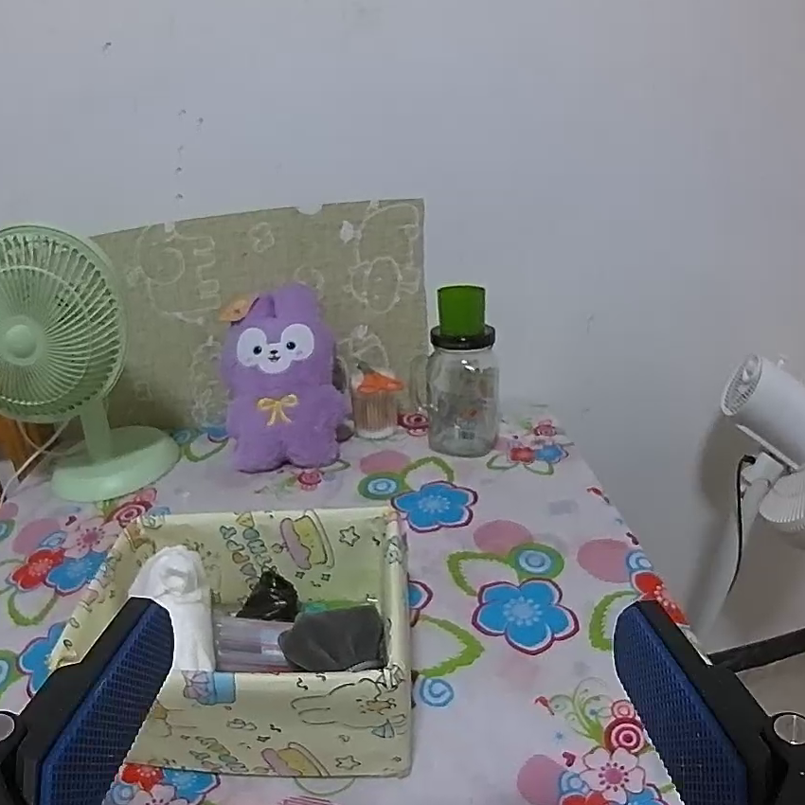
When the green fan is moved to the yellow box at pixel (294,720), does it go right or left in the photo? Answer: Right
Relative to the photo, should the yellow box at pixel (294,720) be pushed down or up so it arrives at the purple plush toy? Answer: Up
Horizontal direction for moving the green fan to the grey cloth at pixel (335,633)? (left/right) Answer: Right
To reach where the white cloth at pixel (184,601) sits, must the purple plush toy move closer to the camera or farther from the camera? Answer: Closer
